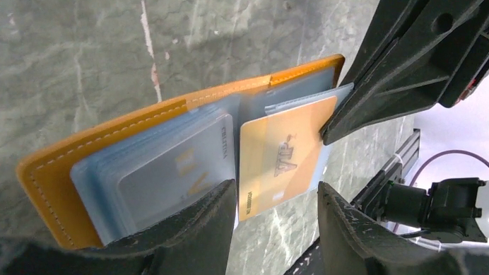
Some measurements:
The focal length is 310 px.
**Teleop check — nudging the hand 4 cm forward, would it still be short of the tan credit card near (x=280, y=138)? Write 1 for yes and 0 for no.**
0

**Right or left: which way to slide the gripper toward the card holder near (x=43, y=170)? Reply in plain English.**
The card holder near (x=43, y=170) lies to the gripper's left.

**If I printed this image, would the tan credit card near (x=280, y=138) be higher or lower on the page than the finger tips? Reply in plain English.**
In the image, the tan credit card near (x=280, y=138) appears higher than the finger tips.

